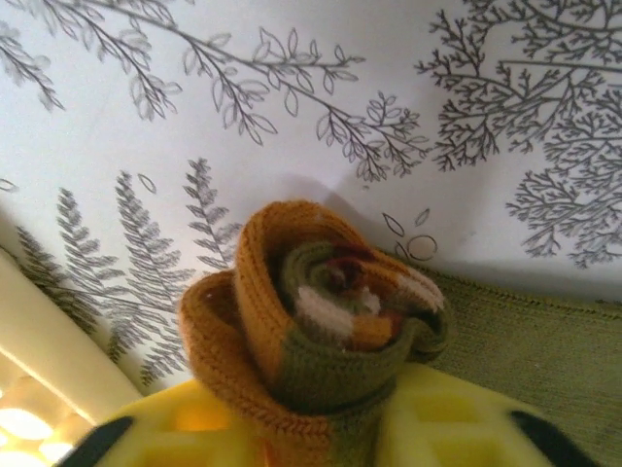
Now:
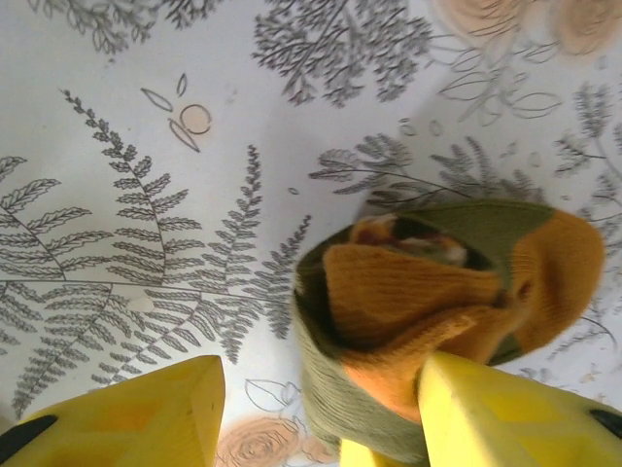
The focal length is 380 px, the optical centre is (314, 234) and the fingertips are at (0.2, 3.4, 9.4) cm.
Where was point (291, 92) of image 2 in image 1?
[531, 245]
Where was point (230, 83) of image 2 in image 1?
[472, 224]
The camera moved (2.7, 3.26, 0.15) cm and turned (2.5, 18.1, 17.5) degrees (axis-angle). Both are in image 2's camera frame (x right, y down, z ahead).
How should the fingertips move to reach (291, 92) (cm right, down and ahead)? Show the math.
Same point in image 1: (531, 245)
Lens distortion: small
Without the rotation = (531, 245) rotated by (-2.5, -18.1, -17.5) degrees = (390, 218)
Disparity in y = 218 - 92 = 126 px
Pixels from centre = 218 - 234 = -16 px
Depth = (focal length * move down - pixels from centre * move ahead) / disparity = (380 * 3.26 - (-16) * 0.15) / 126 = (1238.8 - (-2.4)) / 126 = 1241.2 / 126 = 9.9 cm
Right of the camera = (x - centre x) * depth / focal length = (291 - 314) * 9.9 / 380 = -0.6 cm
Down from the camera = (y - centre y) * depth / focal length = (92 - 234) * 9.9 / 380 = -3.7 cm
Offset = (right, down, depth) - fingertips = (-0.6, -3.7, 9.9) - (0.2, 3.4, 9.4) = (-0.8, -7.1, 0.5) cm
Between the fingers? no
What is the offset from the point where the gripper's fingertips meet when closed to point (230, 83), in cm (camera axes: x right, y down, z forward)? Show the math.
Same point in image 1: (472, 224)
Lens distortion: small
Without the rotation = (472, 224) rotated by (-2.5, -18.1, -17.5) degrees = (338, 214)
Disparity in y = 214 - 83 = 131 px
Pixels from centre = 214 - 234 = -20 px
Depth = (focal length * move down - pixels from centre * move ahead) / disparity = (380 * 3.26 - (-20) * 0.15) / 131 = (1238.8 - (-3)) / 131 = 1241.8 / 131 = 9.5 cm
Right of the camera = (x - centre x) * depth / focal length = (230 - 314) * 9.5 / 380 = -2.1 cm
Down from the camera = (y - centre y) * depth / focal length = (83 - 234) * 9.5 / 380 = -3.8 cm
Offset = (right, down, depth) - fingertips = (-2.1, -3.8, 9.5) - (0.2, 3.4, 9.4) = (-2.3, -7.2, 0.1) cm
Between the fingers? no
